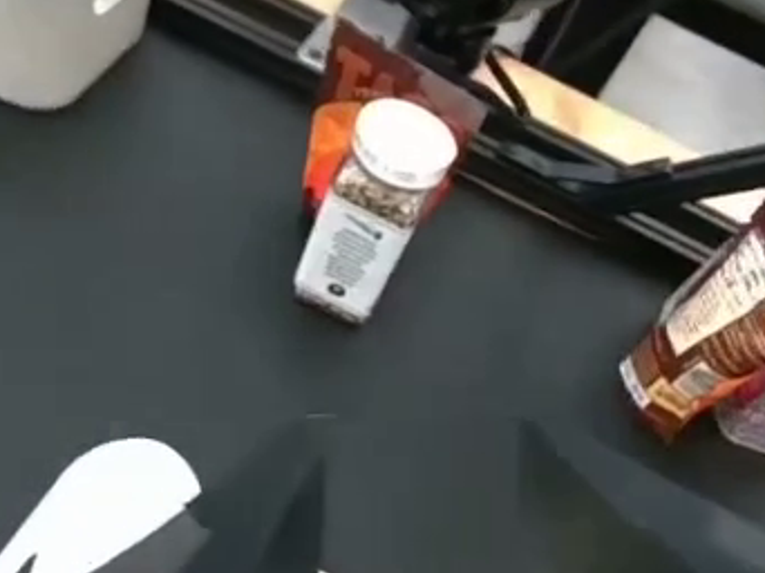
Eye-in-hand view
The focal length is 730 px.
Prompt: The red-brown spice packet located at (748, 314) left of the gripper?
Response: Nope

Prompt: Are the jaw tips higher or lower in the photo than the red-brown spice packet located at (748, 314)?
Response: Lower

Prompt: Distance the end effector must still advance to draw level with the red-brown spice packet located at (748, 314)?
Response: 23.2 cm

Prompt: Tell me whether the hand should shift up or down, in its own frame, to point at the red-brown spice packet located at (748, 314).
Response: Down

